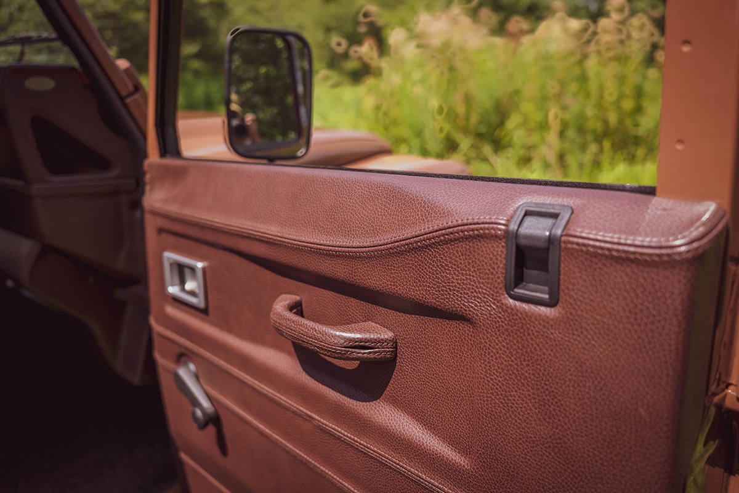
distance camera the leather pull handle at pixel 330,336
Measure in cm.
The depth is 84.7cm.

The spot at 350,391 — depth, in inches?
Estimated at 35.1in.

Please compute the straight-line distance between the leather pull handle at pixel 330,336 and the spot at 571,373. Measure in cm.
I'd say 26.6cm.

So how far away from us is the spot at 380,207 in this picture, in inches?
The spot at 380,207 sits about 33.2in away.

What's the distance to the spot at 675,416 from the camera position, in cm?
65.0cm from the camera.

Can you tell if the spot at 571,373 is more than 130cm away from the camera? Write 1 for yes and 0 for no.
0

